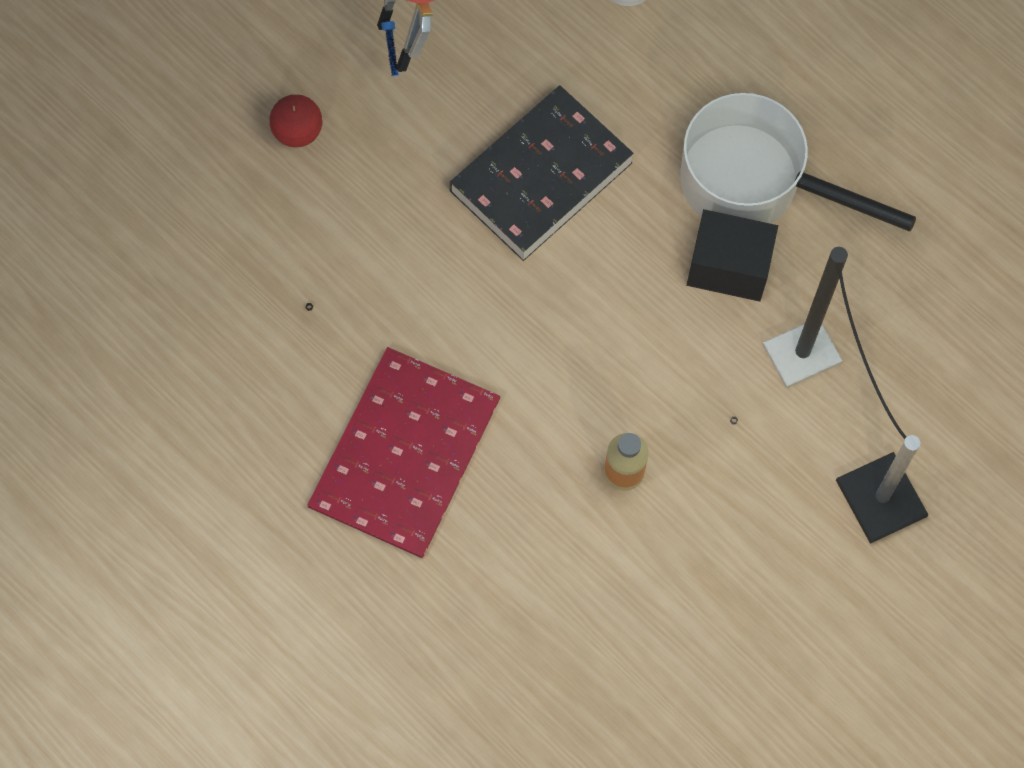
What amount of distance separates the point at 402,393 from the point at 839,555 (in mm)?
626

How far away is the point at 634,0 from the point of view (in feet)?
11.284

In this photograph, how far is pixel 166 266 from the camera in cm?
331.0

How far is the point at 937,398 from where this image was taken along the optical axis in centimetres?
326.3

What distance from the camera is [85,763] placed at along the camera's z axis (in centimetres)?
307.7

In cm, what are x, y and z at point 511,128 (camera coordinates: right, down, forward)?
(-0.1, -35.8, 335.2)

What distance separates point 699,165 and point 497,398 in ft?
1.484

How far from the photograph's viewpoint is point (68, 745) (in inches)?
121.45

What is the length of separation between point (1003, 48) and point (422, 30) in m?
0.858

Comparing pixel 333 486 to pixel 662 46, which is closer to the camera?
pixel 333 486

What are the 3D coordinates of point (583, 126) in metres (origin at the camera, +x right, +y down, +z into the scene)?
(0.100, -0.362, 3.355)

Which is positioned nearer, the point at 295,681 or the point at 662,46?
the point at 295,681

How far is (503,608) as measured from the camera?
315.5 centimetres

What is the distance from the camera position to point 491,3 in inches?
136.06

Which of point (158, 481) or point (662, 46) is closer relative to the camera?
point (158, 481)

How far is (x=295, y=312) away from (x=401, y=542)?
36.4 centimetres

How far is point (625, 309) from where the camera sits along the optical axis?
10.826 feet
